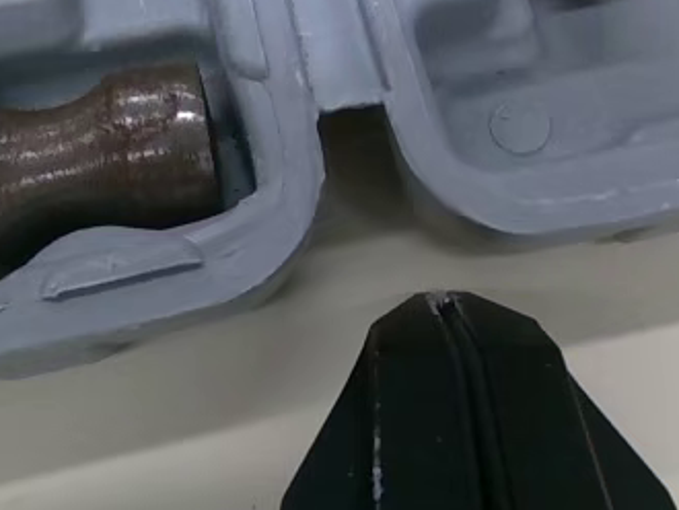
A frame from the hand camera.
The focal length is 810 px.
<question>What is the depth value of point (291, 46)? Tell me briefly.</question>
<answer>Point (291, 46) is at a depth of 93 mm.</answer>
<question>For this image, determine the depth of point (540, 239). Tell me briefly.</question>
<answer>From the viewpoint of this photo, point (540, 239) is 90 mm away.</answer>
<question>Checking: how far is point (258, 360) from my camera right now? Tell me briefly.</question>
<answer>The camera sees point (258, 360) at a depth of 101 mm.</answer>
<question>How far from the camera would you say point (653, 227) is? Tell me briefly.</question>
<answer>Point (653, 227) lies at roughly 98 mm from the camera.</answer>
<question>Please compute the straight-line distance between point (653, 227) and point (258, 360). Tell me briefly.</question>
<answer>The estimated distance from point (258, 360) to point (653, 227) is 52 mm.</answer>
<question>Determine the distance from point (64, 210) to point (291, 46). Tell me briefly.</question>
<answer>Point (291, 46) lies at a distance from point (64, 210) of about 32 mm.</answer>
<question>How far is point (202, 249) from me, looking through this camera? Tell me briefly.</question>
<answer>Along the camera's viewing axis, point (202, 249) is 86 mm out.</answer>
